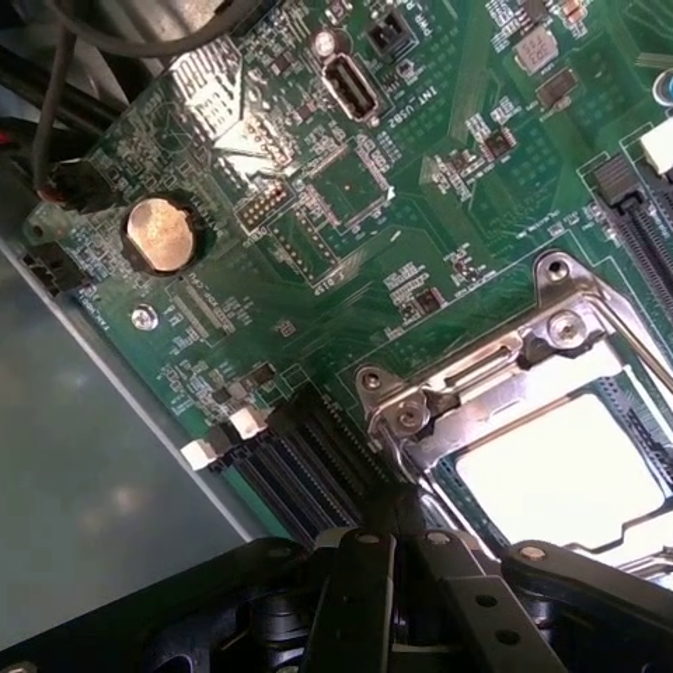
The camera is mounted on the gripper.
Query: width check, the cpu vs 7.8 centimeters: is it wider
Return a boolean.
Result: False
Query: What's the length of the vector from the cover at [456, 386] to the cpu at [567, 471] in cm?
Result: Approximately 3.6 centimeters
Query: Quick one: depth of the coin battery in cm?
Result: Approximately 14.7 centimeters
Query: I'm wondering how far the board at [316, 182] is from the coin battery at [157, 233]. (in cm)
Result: Approximately 4.5 centimeters
